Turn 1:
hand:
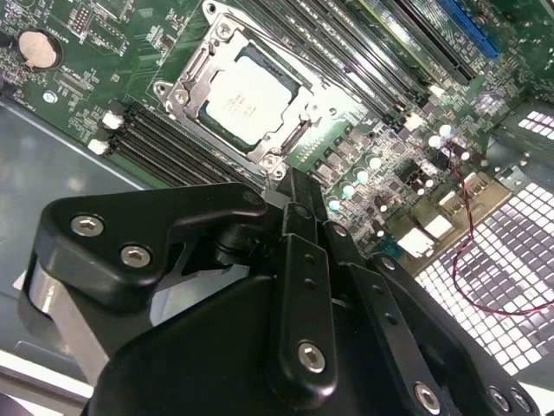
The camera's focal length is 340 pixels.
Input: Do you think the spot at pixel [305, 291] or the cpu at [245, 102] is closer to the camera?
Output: The spot at pixel [305, 291]
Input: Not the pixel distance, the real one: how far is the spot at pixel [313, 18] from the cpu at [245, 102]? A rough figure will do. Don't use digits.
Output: Six centimetres
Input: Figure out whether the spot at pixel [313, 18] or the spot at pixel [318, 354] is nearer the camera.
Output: The spot at pixel [318, 354]
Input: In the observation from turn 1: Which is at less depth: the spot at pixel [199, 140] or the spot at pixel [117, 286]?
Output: The spot at pixel [117, 286]
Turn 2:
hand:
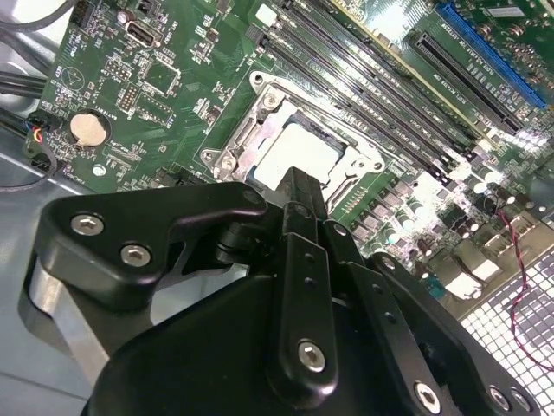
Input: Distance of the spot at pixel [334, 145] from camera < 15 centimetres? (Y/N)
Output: N
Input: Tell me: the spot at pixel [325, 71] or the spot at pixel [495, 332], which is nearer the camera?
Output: The spot at pixel [325, 71]
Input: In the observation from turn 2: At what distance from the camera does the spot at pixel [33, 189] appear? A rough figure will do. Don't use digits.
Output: Twenty centimetres
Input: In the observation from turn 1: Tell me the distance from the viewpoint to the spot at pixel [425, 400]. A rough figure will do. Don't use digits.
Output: Six centimetres
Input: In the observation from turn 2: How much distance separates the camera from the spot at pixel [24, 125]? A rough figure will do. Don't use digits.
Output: Twenty-two centimetres
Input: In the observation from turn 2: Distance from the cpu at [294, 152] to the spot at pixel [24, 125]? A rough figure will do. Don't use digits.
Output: Seventeen centimetres
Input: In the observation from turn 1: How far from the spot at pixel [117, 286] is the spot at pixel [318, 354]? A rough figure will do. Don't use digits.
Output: Four centimetres
